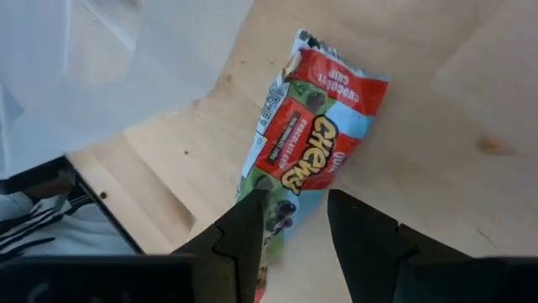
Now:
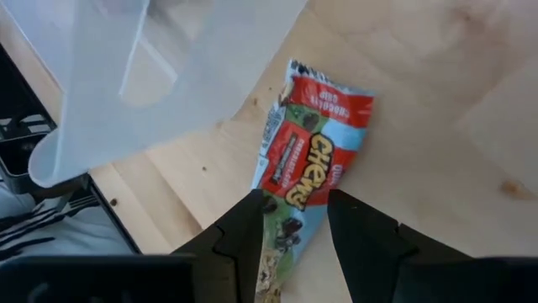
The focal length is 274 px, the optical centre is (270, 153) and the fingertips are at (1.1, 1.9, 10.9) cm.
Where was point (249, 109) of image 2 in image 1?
[224, 87]
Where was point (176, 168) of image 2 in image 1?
[158, 155]
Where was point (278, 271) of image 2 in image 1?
[268, 251]
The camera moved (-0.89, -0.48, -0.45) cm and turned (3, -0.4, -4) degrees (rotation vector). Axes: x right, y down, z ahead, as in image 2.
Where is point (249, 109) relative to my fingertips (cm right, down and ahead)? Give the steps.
In image 1: (224, 87)
Lens distortion: small
Corrected for the turn = (224, 87) rotated by (-3, 0.4, 4) degrees = (231, 99)
Shift in x = 231 - 249 = -18 px
Pixels from centre = 231 - 270 = -39 px
Depth = (focal length * move right - pixels from centre * move ahead) / shift = (274 * (-0.89) - (-39) * (-0.45)) / (-18) = (-243.86 - 17.55) / (-18) = -261.41 / (-18) = 14.5 cm
Right of the camera = (x - centre x) * depth / focal length = (249 - 270) * 14.5 / 274 = -1.1 cm
Down from the camera = (y - centre y) * depth / focal length = (109 - 153) * 14.5 / 274 = -2.3 cm
From the fingertips = (right, down, depth) - fingertips = (-1.1, -2.3, 14.5) - (1.1, 1.9, 10.9) = (-2.2, -4.2, 3.6) cm
Between the fingers? no
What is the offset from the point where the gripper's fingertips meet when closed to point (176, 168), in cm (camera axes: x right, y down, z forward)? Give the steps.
In image 1: (158, 155)
Lens distortion: small
Corrected for the turn = (158, 155) rotated by (-3, 0.4, 4) degrees = (160, 162)
Shift in x = 160 - 176 = -16 px
Pixels from centre = 160 - 270 = -110 px
Depth = (focal length * move right - pixels from centre * move ahead) / shift = (274 * (-0.89) - (-110) * (-0.45)) / (-16) = (-243.86 - 49.5) / (-16) = -293.36 / (-16) = 18.3 cm
Right of the camera = (x - centre x) * depth / focal length = (176 - 270) * 18.3 / 274 = -6.3 cm
Down from the camera = (y - centre y) * depth / focal length = (168 - 153) * 18.3 / 274 = 1.0 cm
From the fingertips = (right, down, depth) - fingertips = (-6.3, 1.0, 18.3) - (1.1, 1.9, 10.9) = (-7.4, -0.9, 7.4) cm
Between the fingers? no
